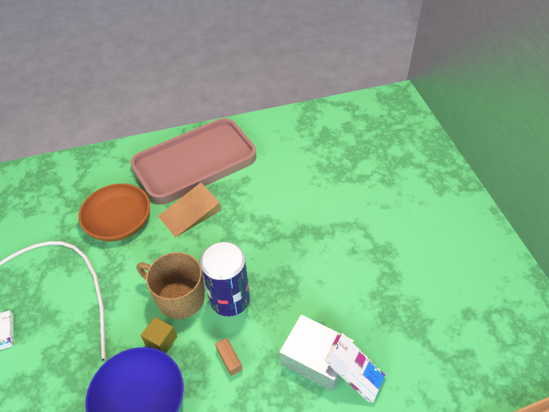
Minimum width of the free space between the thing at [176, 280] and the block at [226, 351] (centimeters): 7
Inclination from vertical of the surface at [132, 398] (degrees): 90
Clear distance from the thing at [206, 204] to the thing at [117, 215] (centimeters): 2
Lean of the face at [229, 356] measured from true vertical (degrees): 89
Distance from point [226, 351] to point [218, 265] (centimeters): 13
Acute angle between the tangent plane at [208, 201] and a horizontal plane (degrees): 13
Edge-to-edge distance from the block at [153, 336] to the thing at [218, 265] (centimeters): 7
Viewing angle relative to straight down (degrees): 39
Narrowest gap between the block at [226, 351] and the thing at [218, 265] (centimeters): 4
